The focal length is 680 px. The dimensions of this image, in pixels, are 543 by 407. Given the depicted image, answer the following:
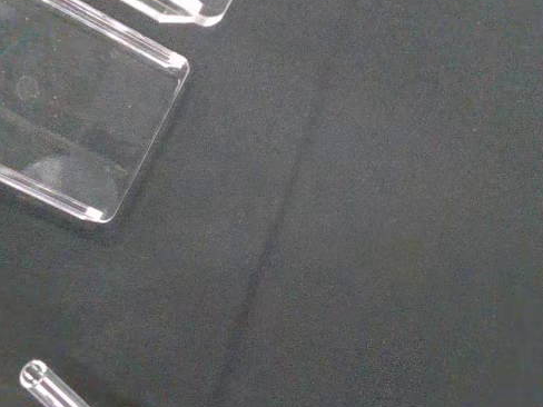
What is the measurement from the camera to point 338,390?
34.4cm

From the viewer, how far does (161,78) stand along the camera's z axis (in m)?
0.348

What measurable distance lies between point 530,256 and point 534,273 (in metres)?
0.010

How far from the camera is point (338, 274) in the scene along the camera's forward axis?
0.359m

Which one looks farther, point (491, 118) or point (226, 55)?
point (491, 118)

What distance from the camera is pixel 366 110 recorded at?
1.272 feet

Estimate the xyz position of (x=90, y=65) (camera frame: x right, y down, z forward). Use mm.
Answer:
(-89, -68, 336)

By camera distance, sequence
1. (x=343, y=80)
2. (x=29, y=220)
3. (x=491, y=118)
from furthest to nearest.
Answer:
(x=491, y=118), (x=343, y=80), (x=29, y=220)

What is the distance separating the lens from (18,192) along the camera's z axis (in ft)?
1.024

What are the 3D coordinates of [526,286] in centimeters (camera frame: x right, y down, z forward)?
(14.9, 4.8, 39.9)

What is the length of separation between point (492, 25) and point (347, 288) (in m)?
0.206

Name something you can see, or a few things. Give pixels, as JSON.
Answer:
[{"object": "small glass scoop", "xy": [60, 403]}]

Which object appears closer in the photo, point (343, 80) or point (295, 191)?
point (295, 191)

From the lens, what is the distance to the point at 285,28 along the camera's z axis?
38.1cm

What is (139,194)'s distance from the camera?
331mm

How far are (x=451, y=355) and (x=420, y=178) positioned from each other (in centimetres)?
9.9

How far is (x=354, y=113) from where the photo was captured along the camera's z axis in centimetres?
38.4
